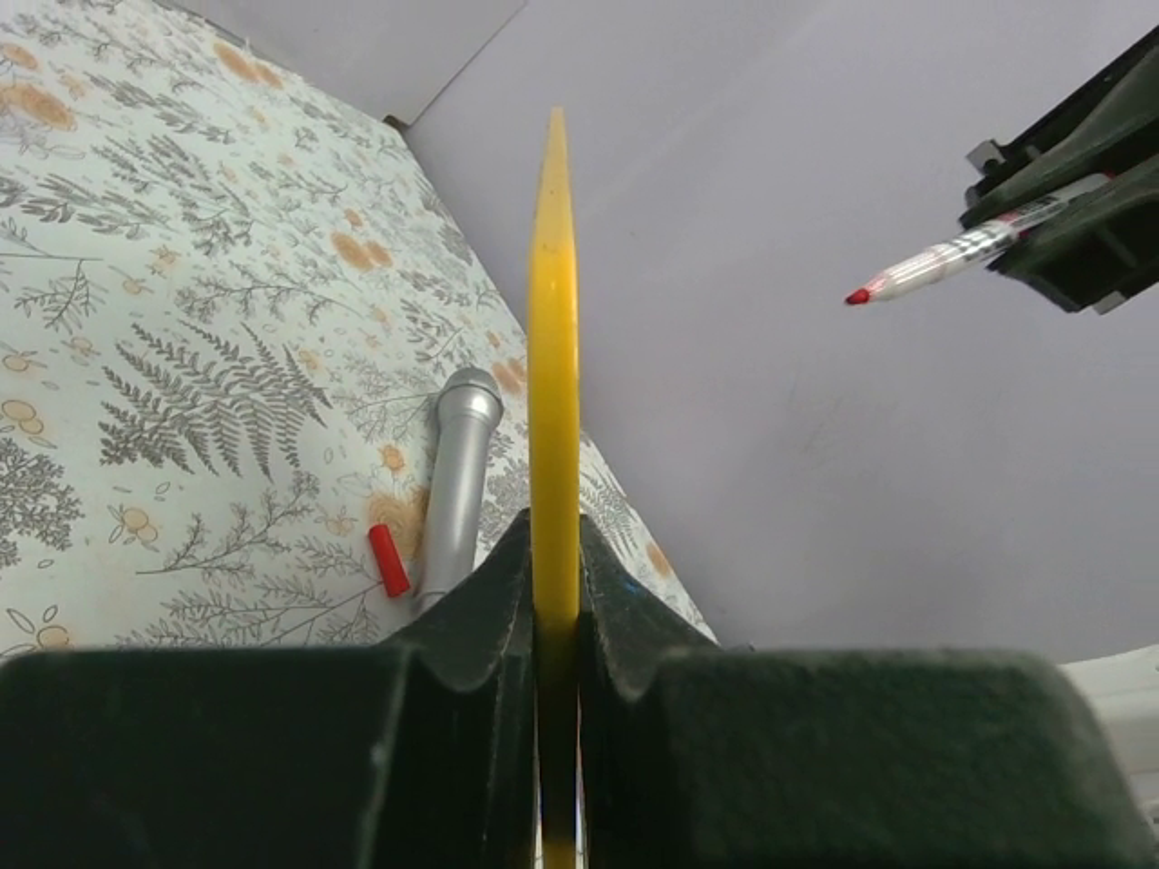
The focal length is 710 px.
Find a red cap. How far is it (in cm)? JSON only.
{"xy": [395, 583], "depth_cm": 38.5}
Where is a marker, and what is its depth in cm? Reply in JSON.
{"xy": [991, 236], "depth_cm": 19.9}
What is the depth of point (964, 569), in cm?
67.7
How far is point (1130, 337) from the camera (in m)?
0.614
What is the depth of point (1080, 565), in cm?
64.0
